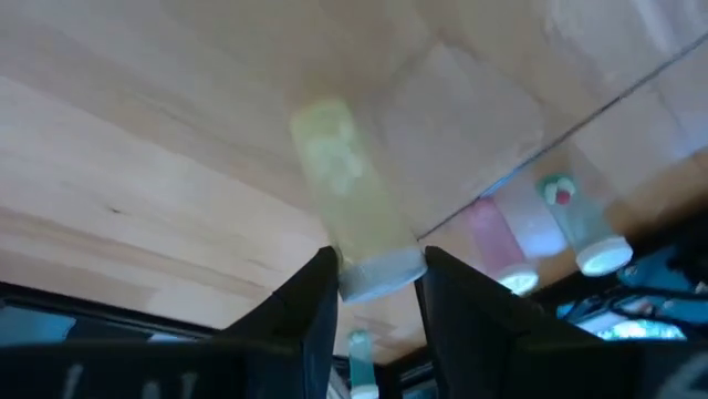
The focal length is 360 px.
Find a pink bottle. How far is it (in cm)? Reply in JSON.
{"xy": [507, 267], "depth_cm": 20.5}
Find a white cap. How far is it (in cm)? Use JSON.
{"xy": [605, 255], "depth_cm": 19.4}
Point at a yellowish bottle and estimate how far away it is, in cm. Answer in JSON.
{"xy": [382, 262], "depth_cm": 10.3}
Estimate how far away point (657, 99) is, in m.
0.190
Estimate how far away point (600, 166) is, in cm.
22.8
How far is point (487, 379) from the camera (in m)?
0.072
